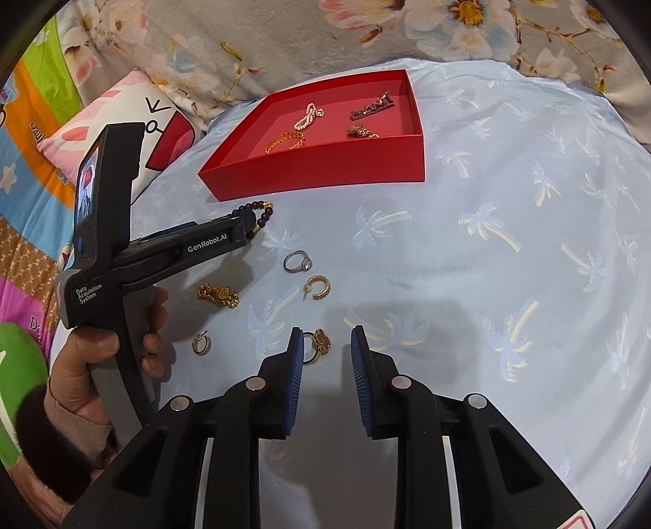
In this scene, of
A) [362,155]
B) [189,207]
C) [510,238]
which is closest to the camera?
[510,238]

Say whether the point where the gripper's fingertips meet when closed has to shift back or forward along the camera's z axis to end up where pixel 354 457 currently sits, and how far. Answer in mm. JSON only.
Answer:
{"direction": "back", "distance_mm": 20}

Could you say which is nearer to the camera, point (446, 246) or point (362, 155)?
point (446, 246)

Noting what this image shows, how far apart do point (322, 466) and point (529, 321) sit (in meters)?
0.15

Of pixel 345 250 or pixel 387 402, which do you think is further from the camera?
pixel 345 250

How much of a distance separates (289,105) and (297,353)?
1.431 ft

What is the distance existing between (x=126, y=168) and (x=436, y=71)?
44.6cm

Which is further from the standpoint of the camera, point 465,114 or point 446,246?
point 465,114

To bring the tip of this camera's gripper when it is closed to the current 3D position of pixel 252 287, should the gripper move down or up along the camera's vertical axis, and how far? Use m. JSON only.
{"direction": "up", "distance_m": 0.025}

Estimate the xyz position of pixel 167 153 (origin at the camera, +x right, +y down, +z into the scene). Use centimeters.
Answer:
(-39.0, -29.2, 47.2)

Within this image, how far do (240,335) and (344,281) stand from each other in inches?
3.32

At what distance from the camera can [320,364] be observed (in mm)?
146

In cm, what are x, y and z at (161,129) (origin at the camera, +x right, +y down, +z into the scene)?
(-40.1, -34.9, 43.6)

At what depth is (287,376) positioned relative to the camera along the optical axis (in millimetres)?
86

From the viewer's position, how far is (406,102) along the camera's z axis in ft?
1.00

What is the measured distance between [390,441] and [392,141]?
0.21m

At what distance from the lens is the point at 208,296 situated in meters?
0.20

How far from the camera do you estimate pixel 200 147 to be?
1.398 ft

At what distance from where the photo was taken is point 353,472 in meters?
0.10

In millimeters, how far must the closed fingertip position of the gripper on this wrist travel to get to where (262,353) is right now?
57

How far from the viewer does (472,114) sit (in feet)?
0.80

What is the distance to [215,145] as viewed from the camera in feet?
1.34

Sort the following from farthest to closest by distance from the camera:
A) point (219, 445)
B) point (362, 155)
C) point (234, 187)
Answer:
1. point (234, 187)
2. point (362, 155)
3. point (219, 445)

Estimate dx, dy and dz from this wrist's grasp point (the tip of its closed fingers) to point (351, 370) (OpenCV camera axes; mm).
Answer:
(13, 20, 9)

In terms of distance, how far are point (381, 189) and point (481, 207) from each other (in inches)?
3.57

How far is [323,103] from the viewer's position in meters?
0.36

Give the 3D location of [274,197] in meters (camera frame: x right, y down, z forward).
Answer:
(-0.056, -0.081, 0.255)
